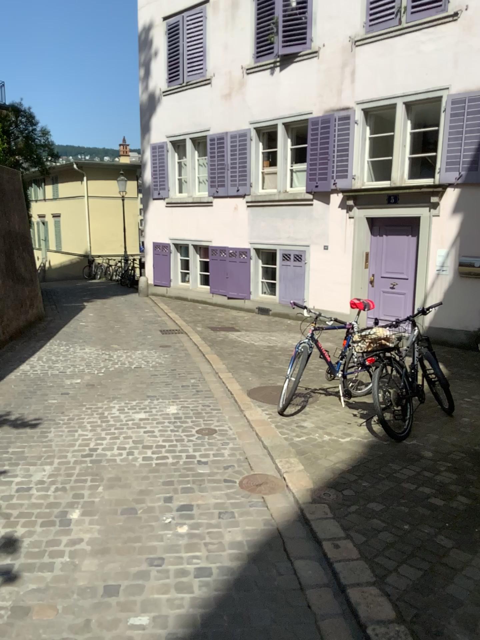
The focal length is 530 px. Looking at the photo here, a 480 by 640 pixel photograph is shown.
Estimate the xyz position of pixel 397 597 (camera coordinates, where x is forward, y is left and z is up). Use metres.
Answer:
(2.28, -0.67, -1.20)

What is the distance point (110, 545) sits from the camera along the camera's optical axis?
266 cm

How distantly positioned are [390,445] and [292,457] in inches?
32.4

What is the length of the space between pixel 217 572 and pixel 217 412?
92.3 inches

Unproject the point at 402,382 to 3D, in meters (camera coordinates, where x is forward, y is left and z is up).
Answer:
(4.47, -1.36, -0.54)

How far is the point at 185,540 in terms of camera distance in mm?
2730

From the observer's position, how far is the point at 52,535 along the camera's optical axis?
2734 millimetres

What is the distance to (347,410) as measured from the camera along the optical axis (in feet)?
16.1

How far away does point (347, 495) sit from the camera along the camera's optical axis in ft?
10.6

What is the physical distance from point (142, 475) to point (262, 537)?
3.43ft

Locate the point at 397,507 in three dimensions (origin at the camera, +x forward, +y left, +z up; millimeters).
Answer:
(3072, -908, -1099)

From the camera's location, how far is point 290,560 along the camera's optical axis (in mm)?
2588

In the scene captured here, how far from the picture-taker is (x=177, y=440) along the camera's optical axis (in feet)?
13.5

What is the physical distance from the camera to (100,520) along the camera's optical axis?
9.50ft

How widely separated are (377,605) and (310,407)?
2.76m

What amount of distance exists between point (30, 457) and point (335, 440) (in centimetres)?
227

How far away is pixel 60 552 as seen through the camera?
8.47 feet
